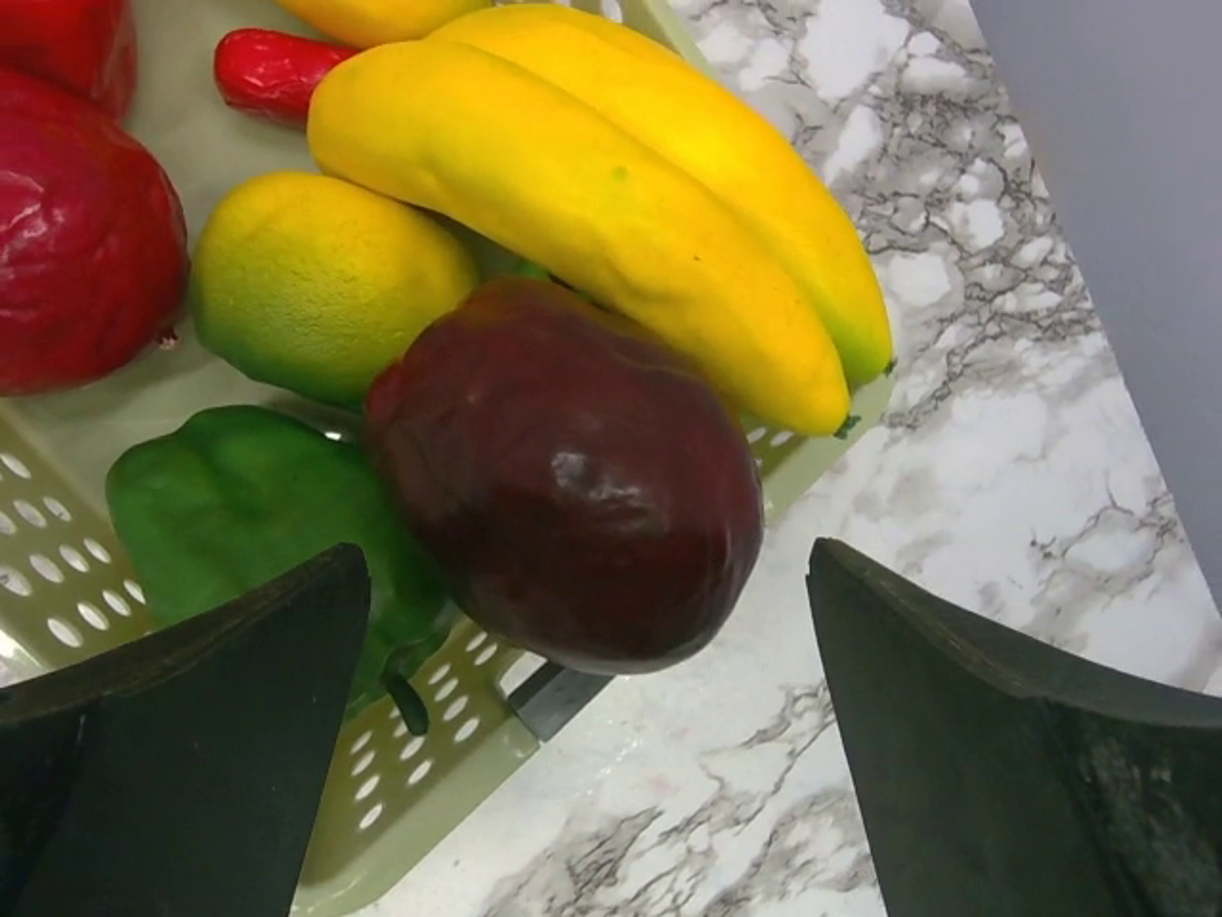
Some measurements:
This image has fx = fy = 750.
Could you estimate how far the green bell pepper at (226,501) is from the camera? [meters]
Approx. 0.167 meters.
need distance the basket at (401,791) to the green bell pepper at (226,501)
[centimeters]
Approx. 7.8 centimeters.
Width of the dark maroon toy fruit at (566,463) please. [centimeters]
Approx. 8.1 centimeters.
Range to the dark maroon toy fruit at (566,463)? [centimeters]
Approx. 13.5 centimeters.
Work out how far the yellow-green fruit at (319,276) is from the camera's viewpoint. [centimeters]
Approx. 17.3 centimeters.
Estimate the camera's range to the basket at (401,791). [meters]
Approx. 0.174 meters.
